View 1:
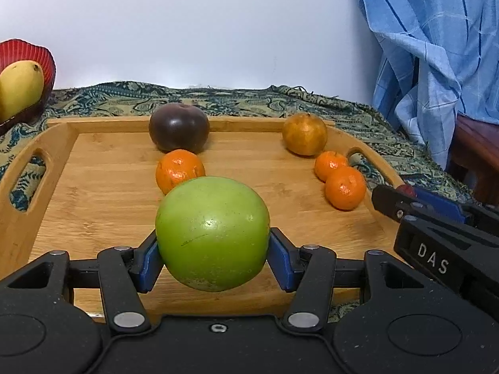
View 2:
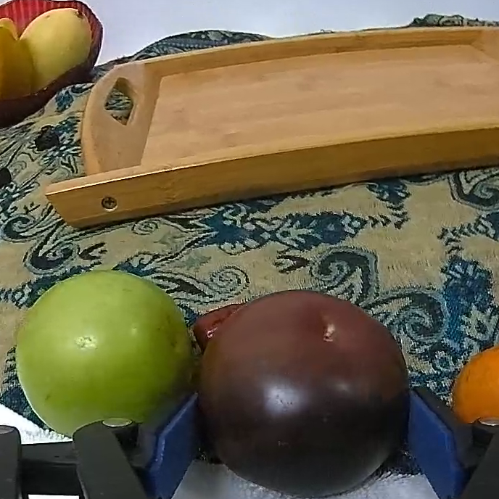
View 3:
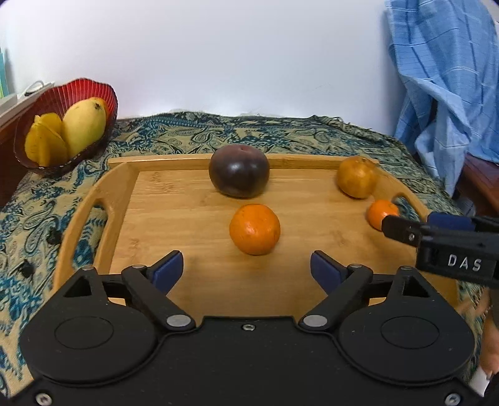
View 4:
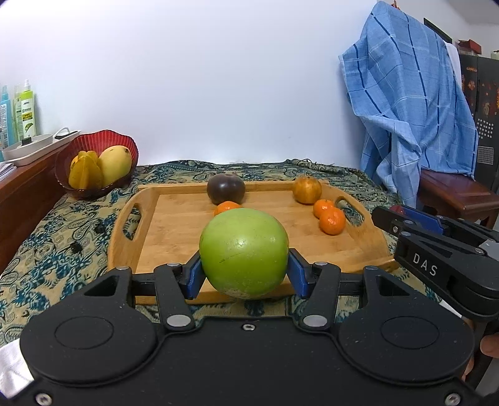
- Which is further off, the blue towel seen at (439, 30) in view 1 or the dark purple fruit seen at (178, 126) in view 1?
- the blue towel
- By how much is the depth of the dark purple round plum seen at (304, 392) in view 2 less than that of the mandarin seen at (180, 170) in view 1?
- 11.1 cm
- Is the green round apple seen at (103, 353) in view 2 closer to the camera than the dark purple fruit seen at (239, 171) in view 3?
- yes
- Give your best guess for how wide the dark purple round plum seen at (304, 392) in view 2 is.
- approx. 5.6 cm
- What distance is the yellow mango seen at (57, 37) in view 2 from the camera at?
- approx. 47.1 cm
